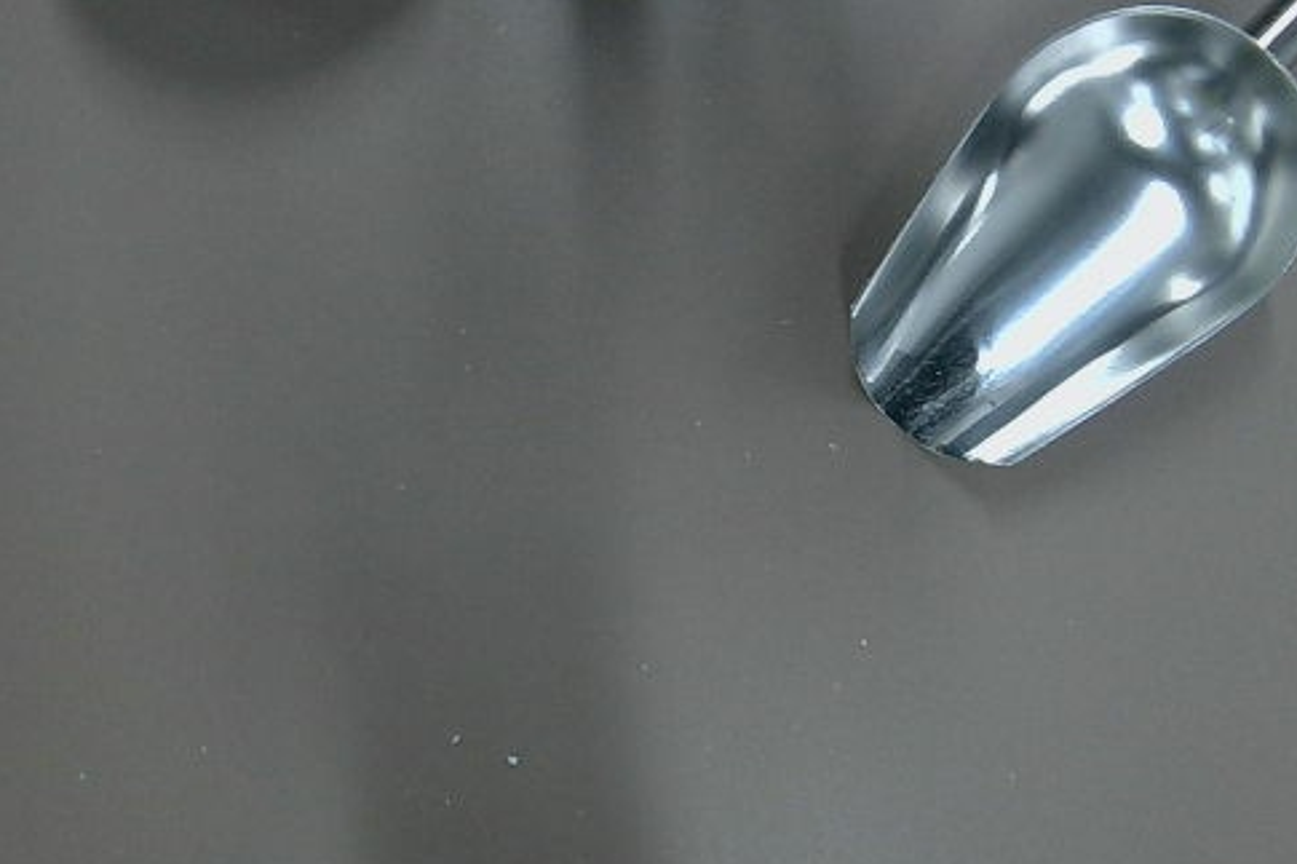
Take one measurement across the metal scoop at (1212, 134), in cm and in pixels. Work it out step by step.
Real size: about 8.7 cm
Edge pixels: (1129, 9), (1293, 256)
Apparent size = sqrt((1293 - 1129)^2 + (256 - 9)^2) = 296 px
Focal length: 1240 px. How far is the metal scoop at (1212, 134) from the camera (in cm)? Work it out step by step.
Depth = focal length * real size / apparent size = 1240 * 8.7 / 296 = 36.4 cm
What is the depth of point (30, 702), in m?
0.403
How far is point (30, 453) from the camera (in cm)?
40.8
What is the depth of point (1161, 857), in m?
0.382
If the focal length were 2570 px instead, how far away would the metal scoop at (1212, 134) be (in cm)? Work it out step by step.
Depth = focal length * real size / apparent size = 2570 * 8.7 / 296 = 75.5 cm
